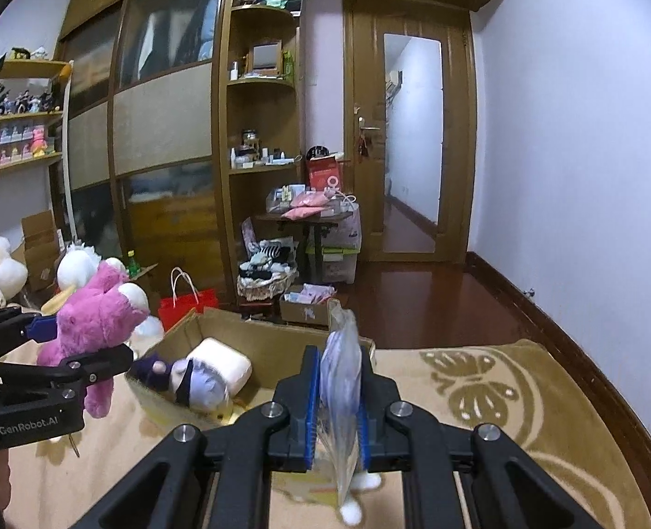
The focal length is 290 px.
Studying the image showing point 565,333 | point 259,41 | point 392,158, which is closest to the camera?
point 565,333

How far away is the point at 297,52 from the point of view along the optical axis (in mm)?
1203

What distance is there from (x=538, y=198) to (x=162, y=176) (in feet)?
6.542

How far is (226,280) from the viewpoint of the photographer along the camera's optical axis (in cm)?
141.0

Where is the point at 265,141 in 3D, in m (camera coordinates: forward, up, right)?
(1.403, 0.653, -0.319)

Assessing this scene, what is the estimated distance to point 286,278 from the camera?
134.9 cm

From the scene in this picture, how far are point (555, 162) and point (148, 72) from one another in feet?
6.816

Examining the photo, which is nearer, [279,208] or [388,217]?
[279,208]

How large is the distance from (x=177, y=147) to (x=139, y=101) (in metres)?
0.389

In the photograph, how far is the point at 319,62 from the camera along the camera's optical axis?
152.5 centimetres

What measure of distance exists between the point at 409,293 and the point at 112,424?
1.568 metres

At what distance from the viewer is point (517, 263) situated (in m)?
1.383

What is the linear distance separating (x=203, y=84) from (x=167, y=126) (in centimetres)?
26.9

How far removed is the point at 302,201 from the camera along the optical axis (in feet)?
3.857

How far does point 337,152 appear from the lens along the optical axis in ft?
5.621

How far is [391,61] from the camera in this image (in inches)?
60.77

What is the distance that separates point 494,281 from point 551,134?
3.284 ft

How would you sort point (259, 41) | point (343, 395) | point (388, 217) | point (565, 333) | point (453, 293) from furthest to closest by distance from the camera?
point (388, 217) > point (453, 293) > point (259, 41) > point (565, 333) > point (343, 395)

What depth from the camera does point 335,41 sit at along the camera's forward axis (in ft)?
4.799

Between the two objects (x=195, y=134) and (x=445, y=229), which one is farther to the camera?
(x=445, y=229)

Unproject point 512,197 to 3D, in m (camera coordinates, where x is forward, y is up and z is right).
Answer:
(1.396, 0.413, 1.093)

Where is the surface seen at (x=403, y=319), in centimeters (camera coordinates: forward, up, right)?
(138.0, -27.1, 39.0)
